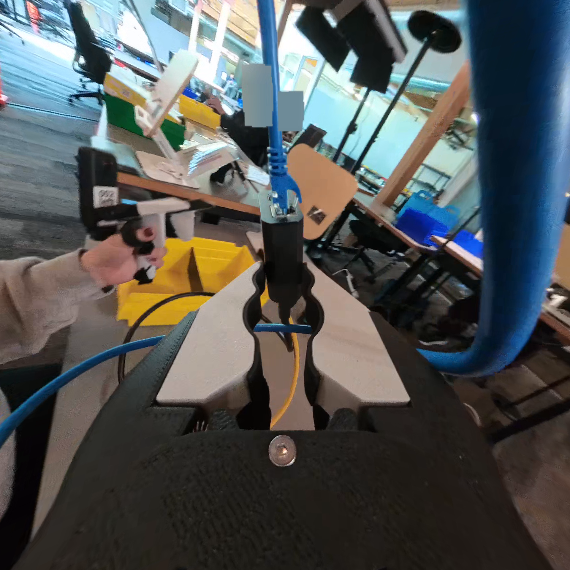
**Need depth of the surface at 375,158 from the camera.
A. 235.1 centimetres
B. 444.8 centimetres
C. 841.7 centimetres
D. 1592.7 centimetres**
B. 444.8 centimetres

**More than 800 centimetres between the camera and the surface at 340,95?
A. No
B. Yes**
A. No

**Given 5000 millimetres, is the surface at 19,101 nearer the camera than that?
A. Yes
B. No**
A. Yes

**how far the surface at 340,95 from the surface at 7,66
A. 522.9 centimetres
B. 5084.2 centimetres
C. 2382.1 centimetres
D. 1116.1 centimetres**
A. 522.9 centimetres

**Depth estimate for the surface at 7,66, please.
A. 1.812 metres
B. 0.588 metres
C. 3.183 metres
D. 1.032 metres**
C. 3.183 metres

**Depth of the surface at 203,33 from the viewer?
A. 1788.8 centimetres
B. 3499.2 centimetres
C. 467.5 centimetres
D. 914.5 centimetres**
C. 467.5 centimetres

